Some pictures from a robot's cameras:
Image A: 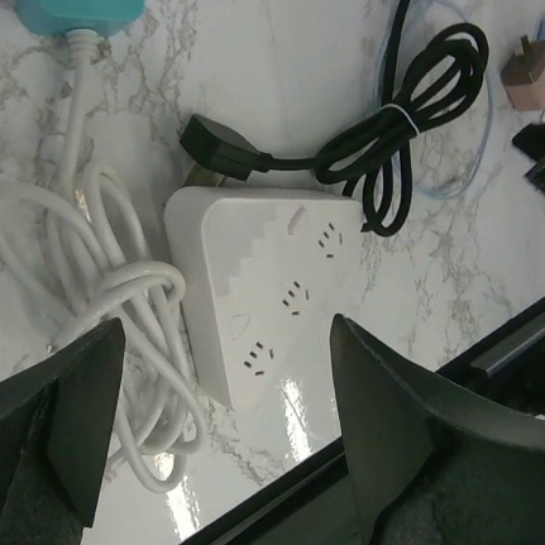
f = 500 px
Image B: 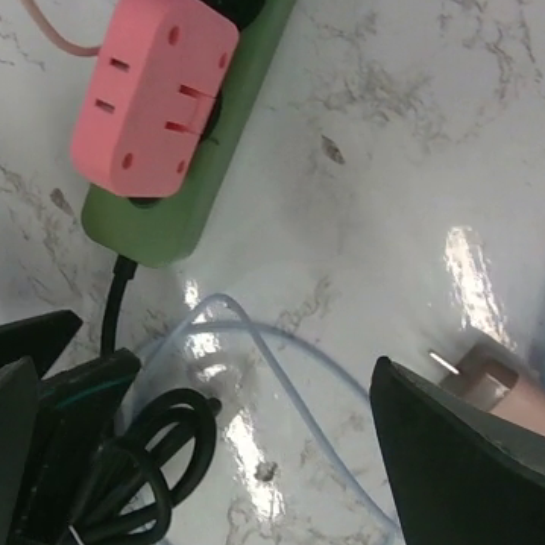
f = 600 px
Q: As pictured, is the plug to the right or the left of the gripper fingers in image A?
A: right
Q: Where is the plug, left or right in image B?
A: left
